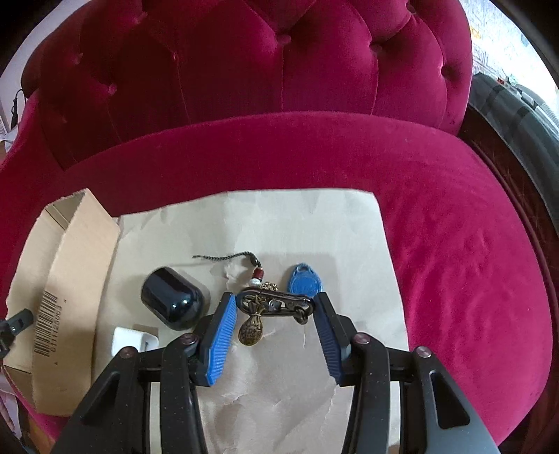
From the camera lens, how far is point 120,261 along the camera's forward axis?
0.578 feet

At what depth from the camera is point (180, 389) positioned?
4.9cm

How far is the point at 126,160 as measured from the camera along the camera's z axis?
0.279 metres

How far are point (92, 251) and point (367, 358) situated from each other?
8.75 inches

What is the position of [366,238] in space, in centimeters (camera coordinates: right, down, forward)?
(7.8, -0.3, 17.6)

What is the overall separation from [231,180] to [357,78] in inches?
12.06

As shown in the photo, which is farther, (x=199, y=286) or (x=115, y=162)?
(x=115, y=162)

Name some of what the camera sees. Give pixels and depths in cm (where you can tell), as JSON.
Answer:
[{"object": "box", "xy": [70, 279]}, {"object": "brass charm", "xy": [251, 331], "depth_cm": 11.7}, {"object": "blue key fob", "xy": [305, 281], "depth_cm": 15.9}, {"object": "dark glossy case", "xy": [173, 303], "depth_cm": 12.5}, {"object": "white charger cube", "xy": [134, 342], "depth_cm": 11.7}, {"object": "beaded cord", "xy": [256, 272]}]

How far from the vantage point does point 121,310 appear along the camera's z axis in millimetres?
151

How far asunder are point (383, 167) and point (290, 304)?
0.207 m

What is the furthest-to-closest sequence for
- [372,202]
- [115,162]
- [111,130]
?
[111,130], [115,162], [372,202]

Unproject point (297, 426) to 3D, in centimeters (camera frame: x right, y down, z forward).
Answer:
(1.4, 12.2, 10.4)

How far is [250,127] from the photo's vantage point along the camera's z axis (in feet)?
0.946

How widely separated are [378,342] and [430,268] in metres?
0.137

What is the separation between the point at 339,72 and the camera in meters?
0.279

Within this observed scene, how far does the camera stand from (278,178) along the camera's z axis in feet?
0.725

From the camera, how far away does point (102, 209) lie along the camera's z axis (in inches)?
6.33

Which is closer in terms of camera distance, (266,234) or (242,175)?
(266,234)
